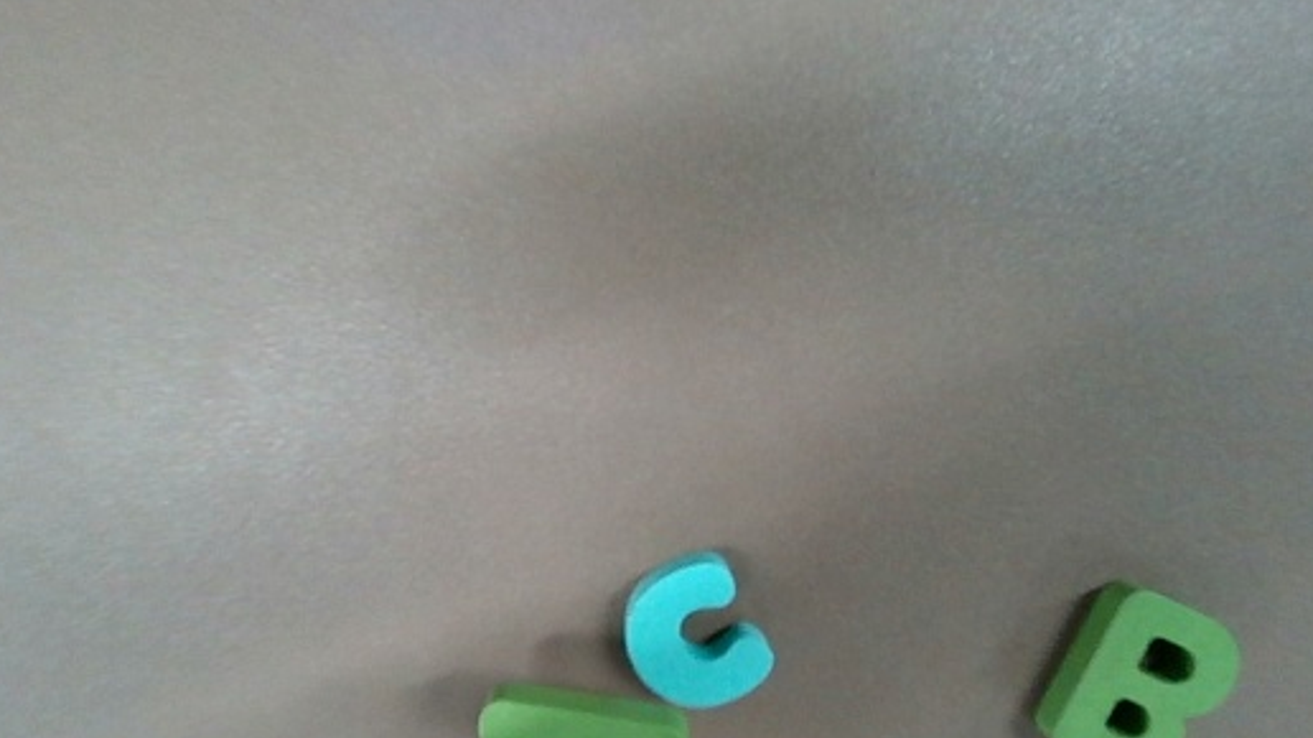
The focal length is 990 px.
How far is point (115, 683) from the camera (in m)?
0.171
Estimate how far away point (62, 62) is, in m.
0.152
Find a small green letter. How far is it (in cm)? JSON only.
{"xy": [1151, 665], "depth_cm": 17.1}
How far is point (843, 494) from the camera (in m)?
0.166
